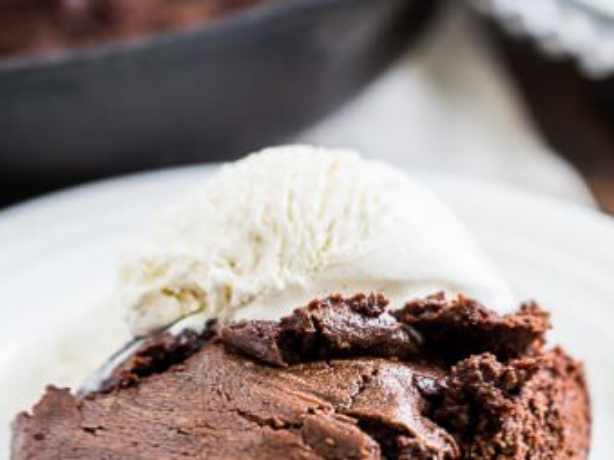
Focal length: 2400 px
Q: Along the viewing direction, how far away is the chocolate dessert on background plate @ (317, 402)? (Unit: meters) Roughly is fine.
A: 0.41 m
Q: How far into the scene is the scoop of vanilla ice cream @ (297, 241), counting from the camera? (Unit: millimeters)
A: 446 mm
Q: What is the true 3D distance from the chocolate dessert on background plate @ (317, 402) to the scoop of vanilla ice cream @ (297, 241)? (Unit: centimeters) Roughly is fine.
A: 4 cm
